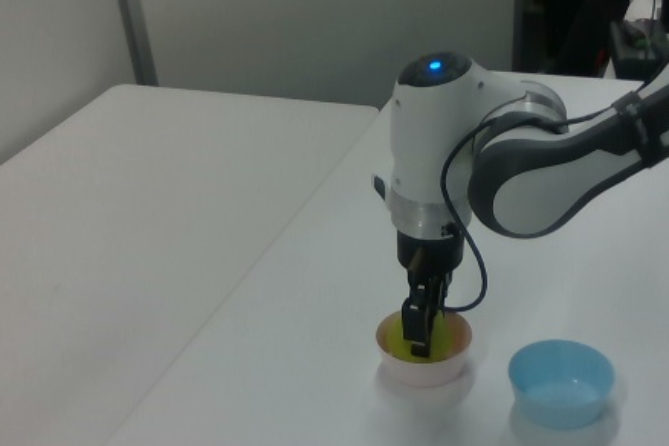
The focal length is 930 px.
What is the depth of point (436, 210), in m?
0.943
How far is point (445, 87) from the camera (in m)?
0.861
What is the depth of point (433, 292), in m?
1.036
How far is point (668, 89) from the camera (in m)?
0.788
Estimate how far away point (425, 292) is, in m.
1.020
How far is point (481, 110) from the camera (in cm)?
89.4
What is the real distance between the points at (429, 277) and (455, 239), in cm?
5.1
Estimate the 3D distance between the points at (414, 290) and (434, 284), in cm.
2.7
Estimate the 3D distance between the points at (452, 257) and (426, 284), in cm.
4.3
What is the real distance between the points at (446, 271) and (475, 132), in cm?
16.4
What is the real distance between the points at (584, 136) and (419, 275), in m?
0.265
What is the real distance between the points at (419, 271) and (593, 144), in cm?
26.3
